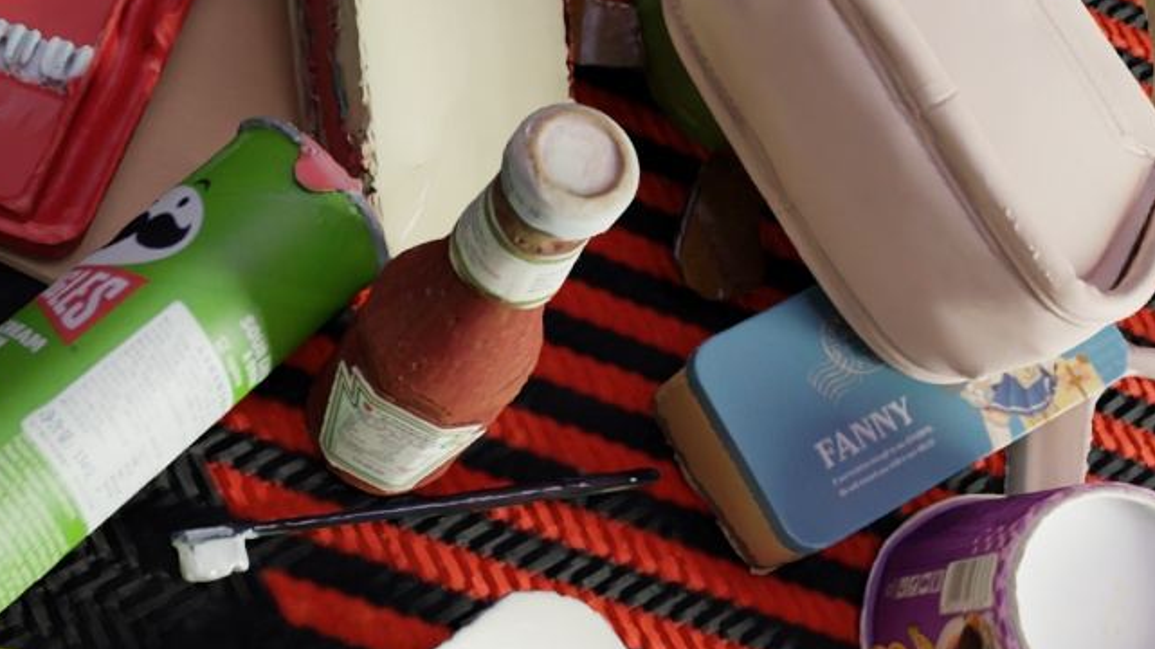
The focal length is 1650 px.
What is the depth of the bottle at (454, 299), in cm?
50.2
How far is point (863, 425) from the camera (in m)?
0.59
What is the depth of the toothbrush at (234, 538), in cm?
57.7
